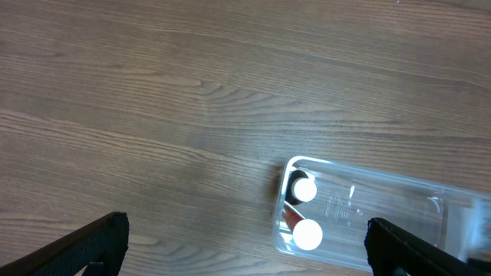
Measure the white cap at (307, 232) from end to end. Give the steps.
True size ≈ 3.5 cm
Opposite edges: (307, 219), (307, 250)
Apparent size = 250 - 219 = 31 px
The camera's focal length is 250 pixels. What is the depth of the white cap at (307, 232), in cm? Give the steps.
Depth = focal length × true size / apparent size = 250 × 3.5 / 31 = 28.2 cm
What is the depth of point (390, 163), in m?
0.445
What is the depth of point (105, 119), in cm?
43.4
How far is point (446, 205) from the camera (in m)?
0.439
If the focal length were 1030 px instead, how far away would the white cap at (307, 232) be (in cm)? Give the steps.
Depth = focal length × true size / apparent size = 1030 × 3.5 / 31 = 116.3 cm
